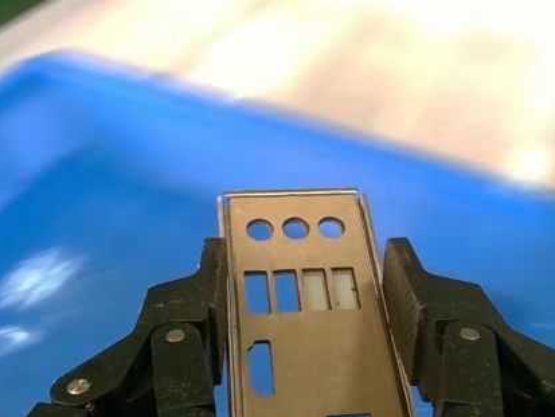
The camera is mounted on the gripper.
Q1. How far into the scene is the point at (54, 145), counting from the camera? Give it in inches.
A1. 16.8 inches

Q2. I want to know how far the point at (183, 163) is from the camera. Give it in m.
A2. 0.401 metres

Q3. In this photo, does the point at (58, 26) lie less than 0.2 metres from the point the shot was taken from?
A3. No

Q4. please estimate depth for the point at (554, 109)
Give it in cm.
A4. 48.8 centimetres

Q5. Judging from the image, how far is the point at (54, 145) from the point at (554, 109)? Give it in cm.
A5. 39.7 centimetres

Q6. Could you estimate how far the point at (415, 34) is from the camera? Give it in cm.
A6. 58.3 centimetres

